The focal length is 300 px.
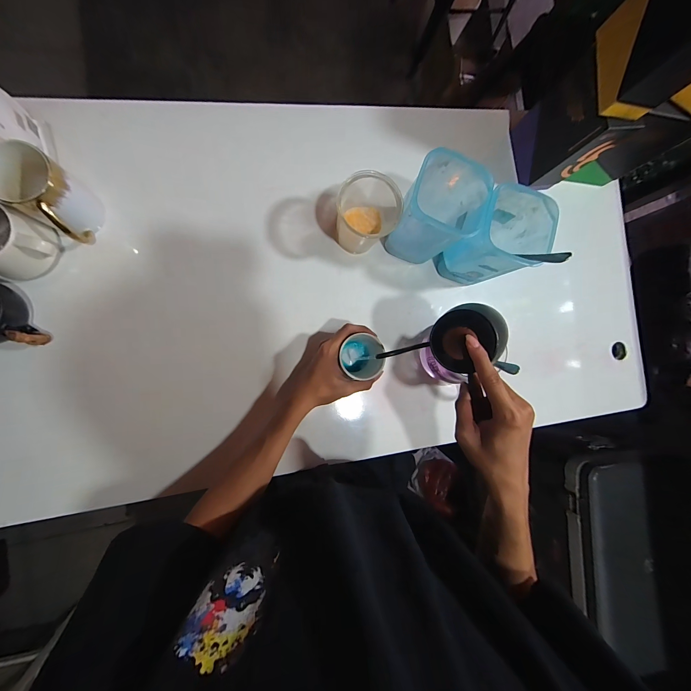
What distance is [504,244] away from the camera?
46.9 centimetres

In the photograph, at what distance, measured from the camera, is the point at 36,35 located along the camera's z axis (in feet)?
3.790

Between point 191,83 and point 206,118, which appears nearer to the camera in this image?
point 206,118

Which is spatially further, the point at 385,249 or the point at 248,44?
the point at 248,44

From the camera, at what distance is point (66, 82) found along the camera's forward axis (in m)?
1.148

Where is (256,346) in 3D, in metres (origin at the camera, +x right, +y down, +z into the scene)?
(-0.141, 0.001, 0.472)

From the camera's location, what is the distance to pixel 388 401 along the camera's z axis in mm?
489

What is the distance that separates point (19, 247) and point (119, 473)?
307 millimetres

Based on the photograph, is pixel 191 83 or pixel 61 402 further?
pixel 191 83

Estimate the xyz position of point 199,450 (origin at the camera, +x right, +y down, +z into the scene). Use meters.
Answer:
(-0.213, 0.152, 0.434)

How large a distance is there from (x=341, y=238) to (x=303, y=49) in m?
1.624

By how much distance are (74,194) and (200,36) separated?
1.488 metres

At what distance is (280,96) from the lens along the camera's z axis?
150.6 centimetres

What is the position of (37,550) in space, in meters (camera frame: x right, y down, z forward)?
(-1.116, 0.741, 1.080)

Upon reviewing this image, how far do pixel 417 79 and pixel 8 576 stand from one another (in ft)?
7.998

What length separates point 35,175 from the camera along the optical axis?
364 millimetres

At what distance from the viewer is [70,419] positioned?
0.408 meters

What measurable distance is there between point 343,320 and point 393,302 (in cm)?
9.4

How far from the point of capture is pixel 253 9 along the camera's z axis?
4.379ft

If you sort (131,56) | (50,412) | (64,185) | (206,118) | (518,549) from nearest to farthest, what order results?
(518,549), (64,185), (50,412), (206,118), (131,56)

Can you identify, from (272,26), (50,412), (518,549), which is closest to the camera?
(518,549)

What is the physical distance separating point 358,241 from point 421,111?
0.262 meters

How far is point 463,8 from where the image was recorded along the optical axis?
45.94 inches
